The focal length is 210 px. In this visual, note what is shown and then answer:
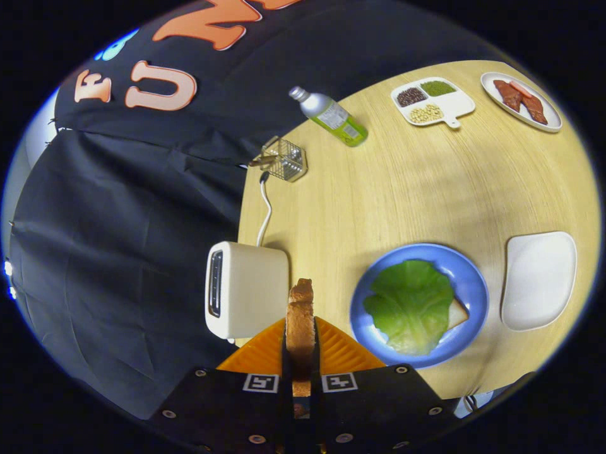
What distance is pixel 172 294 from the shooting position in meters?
0.724

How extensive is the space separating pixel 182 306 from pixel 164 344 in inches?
9.35

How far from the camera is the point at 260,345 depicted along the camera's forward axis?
0.098 m

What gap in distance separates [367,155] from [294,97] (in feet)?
0.639

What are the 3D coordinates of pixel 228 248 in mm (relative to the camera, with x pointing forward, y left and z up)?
(368, 139, -44)

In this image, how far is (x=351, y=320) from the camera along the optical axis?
0.287 metres

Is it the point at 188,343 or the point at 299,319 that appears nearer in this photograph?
the point at 299,319

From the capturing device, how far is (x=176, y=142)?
805 mm

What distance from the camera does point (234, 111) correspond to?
653mm

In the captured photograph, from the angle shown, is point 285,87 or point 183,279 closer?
point 285,87

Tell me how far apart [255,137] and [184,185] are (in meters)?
0.449

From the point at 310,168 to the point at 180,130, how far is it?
71.3 cm

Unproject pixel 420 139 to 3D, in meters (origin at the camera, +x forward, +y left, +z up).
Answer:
(0.301, -0.214, 0.186)

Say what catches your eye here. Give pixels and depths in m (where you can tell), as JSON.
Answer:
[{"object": "round blue plate", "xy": [475, 289]}, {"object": "empty white rounded tray", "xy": [538, 281]}, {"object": "broad green lettuce leaf", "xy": [411, 306], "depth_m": 0.235}, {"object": "small wire mesh basket", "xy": [285, 159]}, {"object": "pale wooden table", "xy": [396, 188], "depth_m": 0.326}, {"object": "green label", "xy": [329, 115], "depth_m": 0.319}]

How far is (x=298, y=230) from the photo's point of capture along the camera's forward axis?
486 millimetres

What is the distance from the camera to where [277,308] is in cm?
39.4

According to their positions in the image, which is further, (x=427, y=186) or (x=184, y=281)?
(x=184, y=281)

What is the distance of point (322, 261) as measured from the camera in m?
0.408
